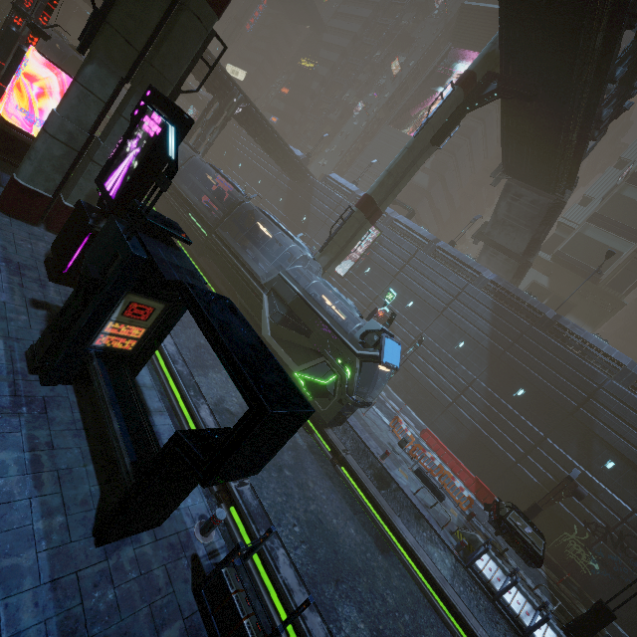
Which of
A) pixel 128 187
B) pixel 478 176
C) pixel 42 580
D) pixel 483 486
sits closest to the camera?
pixel 42 580

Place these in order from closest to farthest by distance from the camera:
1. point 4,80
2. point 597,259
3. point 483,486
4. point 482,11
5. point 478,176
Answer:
1. point 4,80
2. point 483,486
3. point 597,259
4. point 482,11
5. point 478,176

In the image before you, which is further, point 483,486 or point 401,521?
point 483,486

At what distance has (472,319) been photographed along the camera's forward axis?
1099 inches

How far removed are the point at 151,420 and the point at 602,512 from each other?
2858cm

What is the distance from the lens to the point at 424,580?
1142 cm

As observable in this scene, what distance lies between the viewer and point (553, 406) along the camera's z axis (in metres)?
23.9

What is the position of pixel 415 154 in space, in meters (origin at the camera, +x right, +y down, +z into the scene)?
(6.13, -10.35, 20.12)

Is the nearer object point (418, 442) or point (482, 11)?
point (418, 442)

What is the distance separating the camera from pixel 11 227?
32.5ft

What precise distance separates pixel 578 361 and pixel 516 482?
10.1 m

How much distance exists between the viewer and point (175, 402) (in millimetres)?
10031

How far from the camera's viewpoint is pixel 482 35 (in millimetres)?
45438

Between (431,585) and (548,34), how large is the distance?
24256 mm

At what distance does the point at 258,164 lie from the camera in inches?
1876

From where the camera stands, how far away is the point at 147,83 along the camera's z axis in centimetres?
1023

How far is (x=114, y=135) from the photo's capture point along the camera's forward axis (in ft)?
34.8

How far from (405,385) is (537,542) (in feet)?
52.8

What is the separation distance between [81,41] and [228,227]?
40.6ft

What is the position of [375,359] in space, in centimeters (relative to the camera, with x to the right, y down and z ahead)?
(240, 173, 1334)

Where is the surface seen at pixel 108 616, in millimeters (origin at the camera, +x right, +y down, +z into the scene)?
(-2893, 4117, 4398)

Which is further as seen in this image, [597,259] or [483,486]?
[597,259]

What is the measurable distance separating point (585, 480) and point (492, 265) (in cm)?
2118
